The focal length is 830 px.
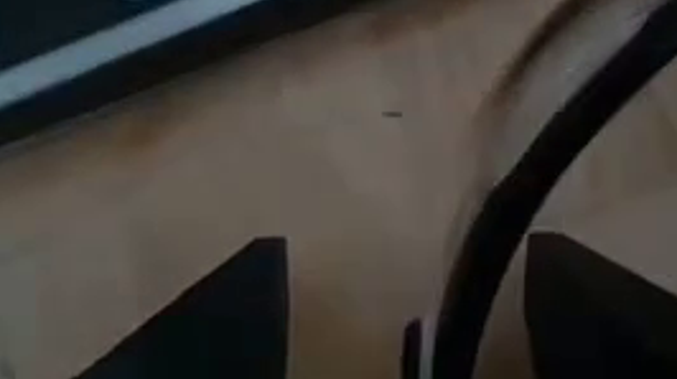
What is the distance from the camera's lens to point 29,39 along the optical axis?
122 mm

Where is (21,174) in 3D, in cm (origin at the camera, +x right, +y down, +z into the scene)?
(-5.2, -0.3, 13.4)

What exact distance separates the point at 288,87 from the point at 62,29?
0.116 ft

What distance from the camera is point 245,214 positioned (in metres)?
0.126

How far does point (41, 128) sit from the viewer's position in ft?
0.421

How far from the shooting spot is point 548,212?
0.119 metres

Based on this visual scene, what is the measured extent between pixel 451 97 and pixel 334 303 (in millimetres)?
35

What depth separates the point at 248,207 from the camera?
0.126m

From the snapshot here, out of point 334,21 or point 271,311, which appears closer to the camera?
point 271,311

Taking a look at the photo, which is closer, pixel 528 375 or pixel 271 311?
pixel 271 311

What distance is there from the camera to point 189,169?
12.9 centimetres

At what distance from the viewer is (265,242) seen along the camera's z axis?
0.335ft

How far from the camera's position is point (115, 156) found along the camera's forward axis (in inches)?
5.20

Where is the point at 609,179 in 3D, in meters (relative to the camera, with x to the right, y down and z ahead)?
(0.039, -0.002, 0.119)

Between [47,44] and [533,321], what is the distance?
7.9 centimetres

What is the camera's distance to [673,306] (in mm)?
84

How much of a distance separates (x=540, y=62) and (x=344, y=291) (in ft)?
0.148

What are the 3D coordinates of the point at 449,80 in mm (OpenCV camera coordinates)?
(17, -17, 126)

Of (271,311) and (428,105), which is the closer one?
(271,311)
